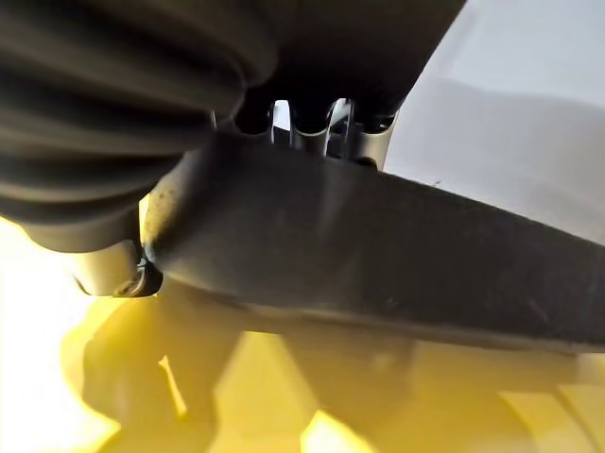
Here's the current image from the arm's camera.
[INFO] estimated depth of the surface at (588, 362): 0.182 m
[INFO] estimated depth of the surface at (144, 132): 0.055 m
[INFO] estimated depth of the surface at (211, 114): 0.064 m
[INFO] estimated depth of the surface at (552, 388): 0.176 m
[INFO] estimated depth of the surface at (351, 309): 0.101 m
